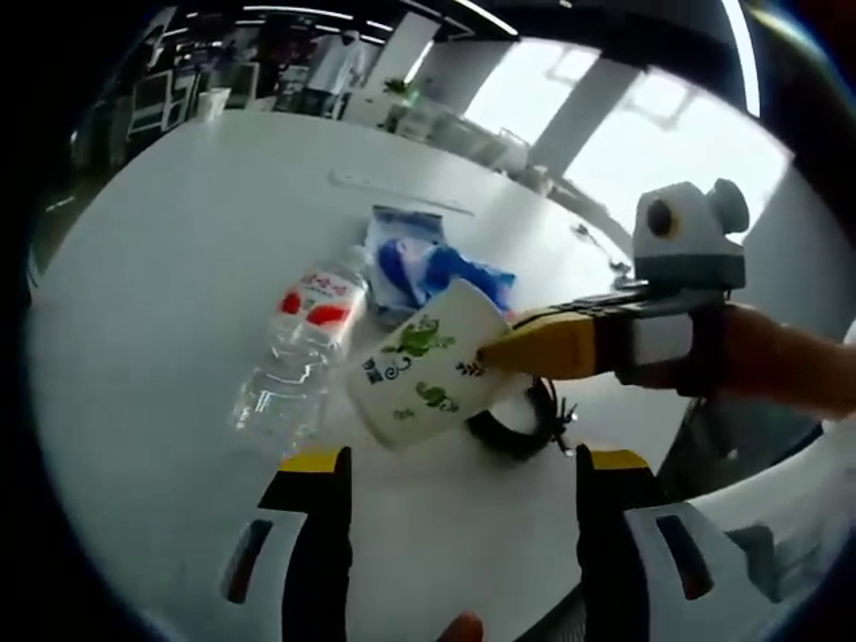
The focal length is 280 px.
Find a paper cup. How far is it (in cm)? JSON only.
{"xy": [420, 381], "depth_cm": 12.7}
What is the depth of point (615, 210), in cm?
210.8
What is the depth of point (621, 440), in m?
0.30
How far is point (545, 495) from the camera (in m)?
0.20
